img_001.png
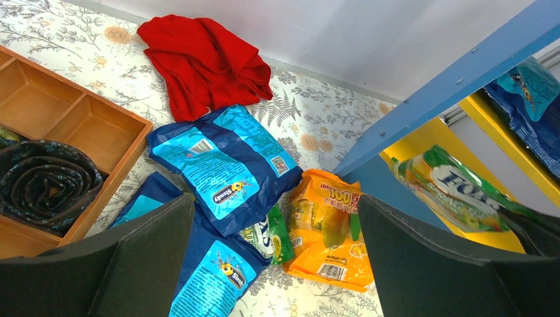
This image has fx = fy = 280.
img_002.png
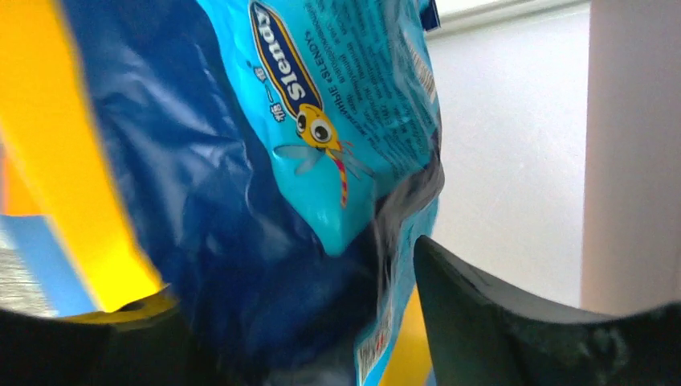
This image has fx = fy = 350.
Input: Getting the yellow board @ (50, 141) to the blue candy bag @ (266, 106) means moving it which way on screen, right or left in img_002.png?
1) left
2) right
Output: 2) right
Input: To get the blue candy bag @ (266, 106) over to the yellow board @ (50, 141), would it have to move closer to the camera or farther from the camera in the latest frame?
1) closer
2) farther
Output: 2) farther
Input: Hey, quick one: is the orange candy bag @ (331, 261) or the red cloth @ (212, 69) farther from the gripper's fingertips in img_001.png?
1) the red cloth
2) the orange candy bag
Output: 1) the red cloth
